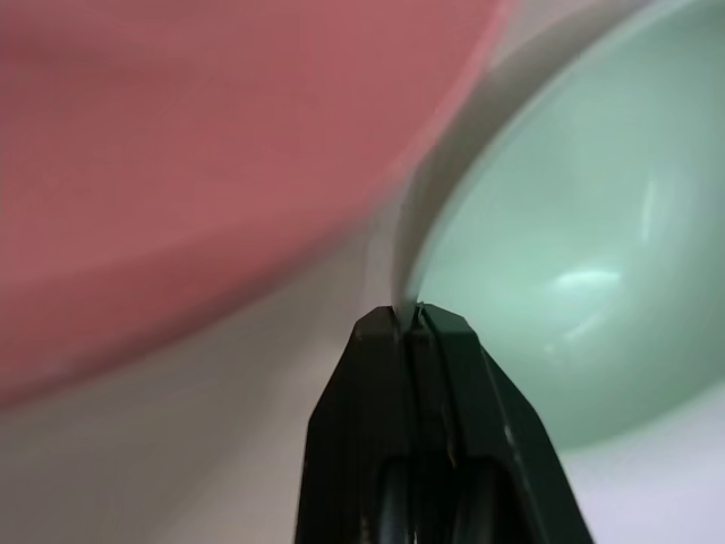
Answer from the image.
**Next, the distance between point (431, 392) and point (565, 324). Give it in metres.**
0.08 m.

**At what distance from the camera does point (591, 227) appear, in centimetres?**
12 cm.

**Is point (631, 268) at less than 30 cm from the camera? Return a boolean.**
True

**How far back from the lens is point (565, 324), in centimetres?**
13 cm.

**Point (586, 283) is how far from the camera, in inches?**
5 in.

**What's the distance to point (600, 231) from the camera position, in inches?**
5 in.

